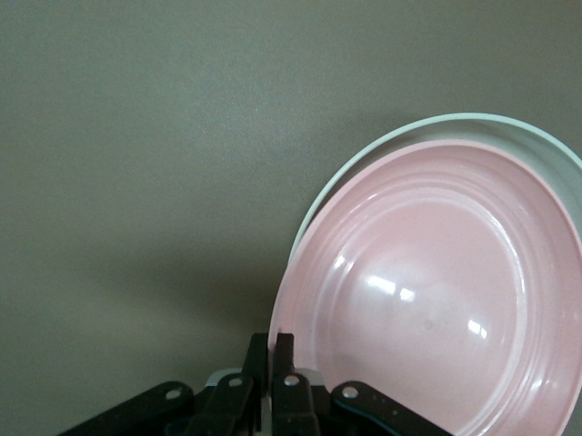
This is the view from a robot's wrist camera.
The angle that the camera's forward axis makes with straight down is 5°.
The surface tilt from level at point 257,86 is 0°.
